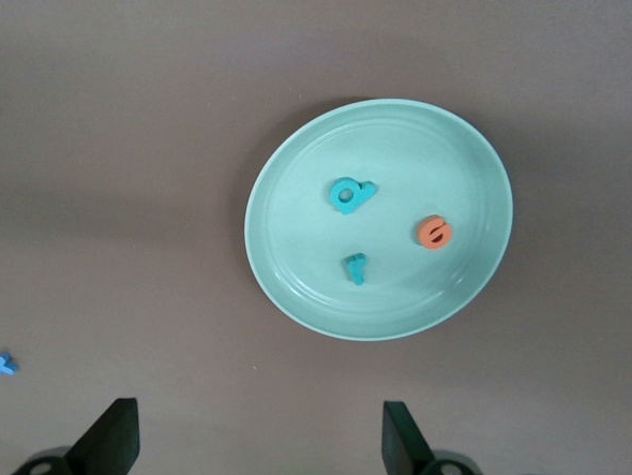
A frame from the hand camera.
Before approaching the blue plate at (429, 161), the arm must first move 112 mm right and 114 mm up.
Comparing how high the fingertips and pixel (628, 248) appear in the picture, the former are lower.
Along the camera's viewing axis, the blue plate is 300 mm out.
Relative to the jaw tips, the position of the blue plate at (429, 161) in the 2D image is higher.
